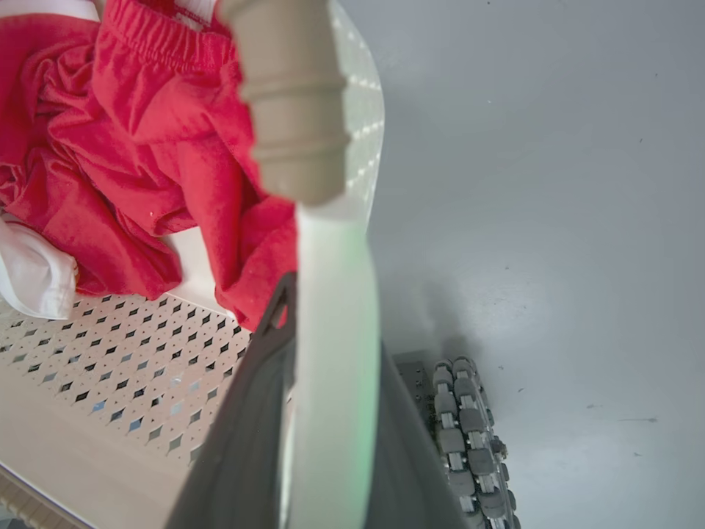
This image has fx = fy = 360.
the spot at pixel (695, 250) z distance from camera: 13.5 inches
the spot at pixel (545, 399) z distance from camera: 17.0 inches
the spot at pixel (497, 271) z distance from camera: 15.1 inches
the spot at pixel (663, 462) z distance from camera: 17.1 inches
